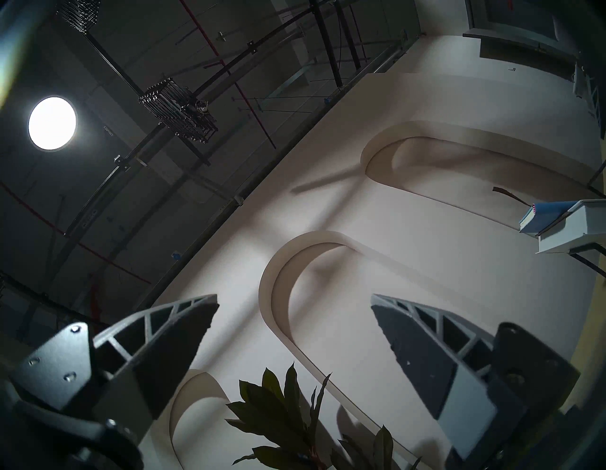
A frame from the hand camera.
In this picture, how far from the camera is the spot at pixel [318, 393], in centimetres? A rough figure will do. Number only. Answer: 111
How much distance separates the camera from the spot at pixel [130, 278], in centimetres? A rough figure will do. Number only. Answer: 355
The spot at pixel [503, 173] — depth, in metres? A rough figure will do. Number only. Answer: 1.48
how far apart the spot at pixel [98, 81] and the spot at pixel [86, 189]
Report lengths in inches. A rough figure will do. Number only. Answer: 55
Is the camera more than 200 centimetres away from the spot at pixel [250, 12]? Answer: yes
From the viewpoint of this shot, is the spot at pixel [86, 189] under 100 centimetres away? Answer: no
